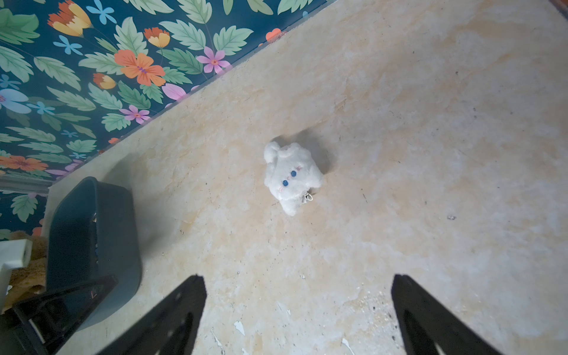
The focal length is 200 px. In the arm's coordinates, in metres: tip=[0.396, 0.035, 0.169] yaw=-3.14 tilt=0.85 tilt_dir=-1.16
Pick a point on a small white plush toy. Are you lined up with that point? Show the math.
Small white plush toy: at (293, 172)
Going straight down, the gripper lands at: (349, 260)
Gap right in the image: about -0.054 m
Gap up in the image: about 0.095 m
Image right, in the arm's axes = (cos(yaw), sin(yaw)) = (cos(-3.14), sin(-3.14)) = (-1.000, -0.002)
Image up, in the arm's axes = (-sin(yaw), cos(yaw)) = (0.002, -1.000)
Move = gap right * image right + gap up * image up = -0.054 * (-1.000, -0.002) + 0.095 * (0.002, -1.000) = (0.054, -0.095) m
New position = tip + move = (0.396, 0.035) + (0.054, -0.095) = (0.450, -0.060) m
Distance to move = sqrt(0.054^2 + (-0.095)^2) = 0.109 m
Lined up (within 0.02 m)? 0.109 >= 0.02, so no
